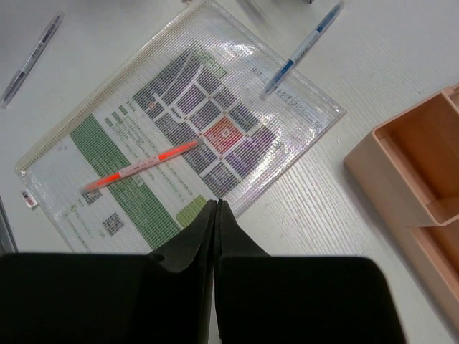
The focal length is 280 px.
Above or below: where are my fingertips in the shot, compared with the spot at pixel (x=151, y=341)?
In the shot, the fingertips are above the spot at pixel (x=151, y=341).
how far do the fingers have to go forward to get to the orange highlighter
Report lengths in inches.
5.1 inches in the pointing direction.
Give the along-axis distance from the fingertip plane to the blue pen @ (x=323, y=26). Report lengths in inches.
Estimated 10.3 inches.
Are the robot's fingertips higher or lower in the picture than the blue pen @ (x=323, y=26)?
In the picture, the robot's fingertips appear lower than the blue pen @ (x=323, y=26).
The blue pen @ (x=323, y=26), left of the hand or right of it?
Right, no doubt.
